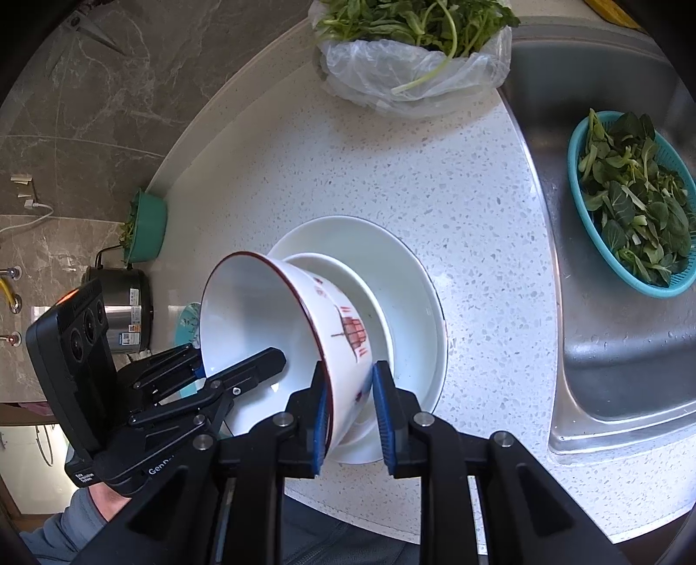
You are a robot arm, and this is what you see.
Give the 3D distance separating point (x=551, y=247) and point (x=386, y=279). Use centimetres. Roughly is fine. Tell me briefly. It's about 11 centimeters.
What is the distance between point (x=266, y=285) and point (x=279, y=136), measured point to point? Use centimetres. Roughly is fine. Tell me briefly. About 23 centimeters.
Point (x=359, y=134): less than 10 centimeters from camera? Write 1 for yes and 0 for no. 0
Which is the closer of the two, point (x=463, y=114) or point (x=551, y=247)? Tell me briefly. Point (x=551, y=247) is closer to the camera.
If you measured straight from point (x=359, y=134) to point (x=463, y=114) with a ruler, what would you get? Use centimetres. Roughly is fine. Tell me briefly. Estimated: 9 centimeters.
